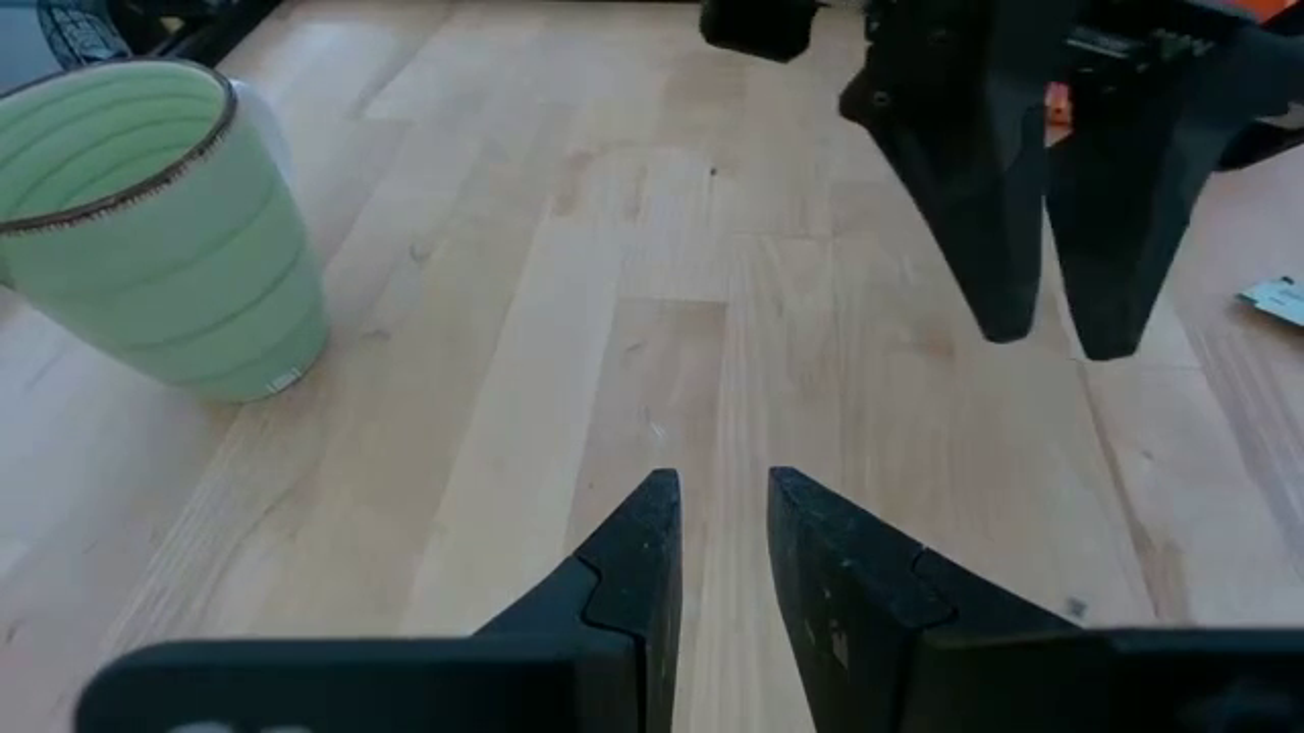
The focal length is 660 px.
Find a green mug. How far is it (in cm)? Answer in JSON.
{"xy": [155, 253], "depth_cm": 18.9}
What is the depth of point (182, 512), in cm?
23.4
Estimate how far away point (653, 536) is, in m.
0.079
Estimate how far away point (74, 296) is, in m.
0.191
